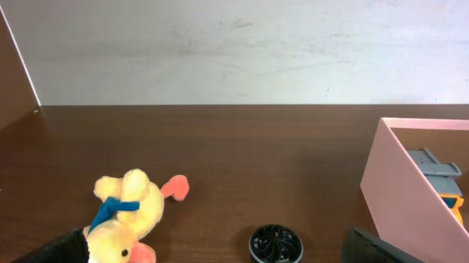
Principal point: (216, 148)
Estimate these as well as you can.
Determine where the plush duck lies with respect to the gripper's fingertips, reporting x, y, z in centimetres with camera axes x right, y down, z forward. [-8.6, 1.4, 17.6]
